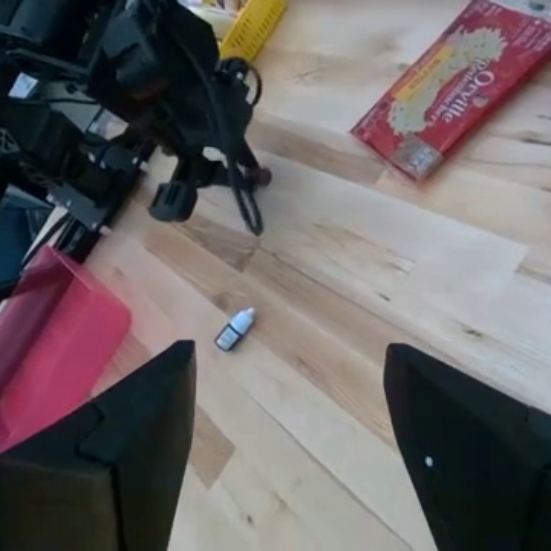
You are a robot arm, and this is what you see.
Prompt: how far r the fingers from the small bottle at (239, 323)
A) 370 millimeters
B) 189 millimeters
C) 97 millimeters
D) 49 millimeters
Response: A)

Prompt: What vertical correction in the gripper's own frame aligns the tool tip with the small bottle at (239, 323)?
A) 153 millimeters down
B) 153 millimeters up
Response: A)

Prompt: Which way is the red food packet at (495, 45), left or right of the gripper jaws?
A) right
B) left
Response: A)

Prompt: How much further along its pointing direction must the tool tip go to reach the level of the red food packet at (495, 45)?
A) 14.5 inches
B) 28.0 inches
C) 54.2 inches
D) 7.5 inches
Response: A)

